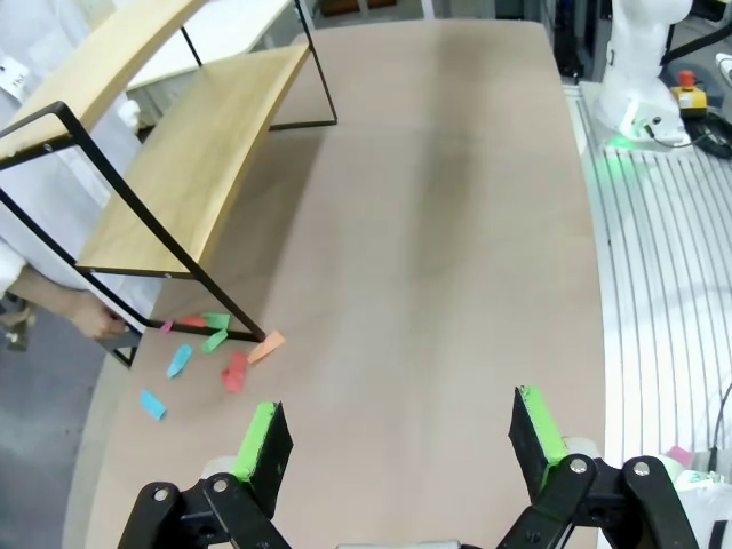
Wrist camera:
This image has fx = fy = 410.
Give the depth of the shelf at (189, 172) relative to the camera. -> around 43.6cm
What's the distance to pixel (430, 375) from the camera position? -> around 43.1cm
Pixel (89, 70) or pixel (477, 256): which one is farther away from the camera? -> pixel (477, 256)
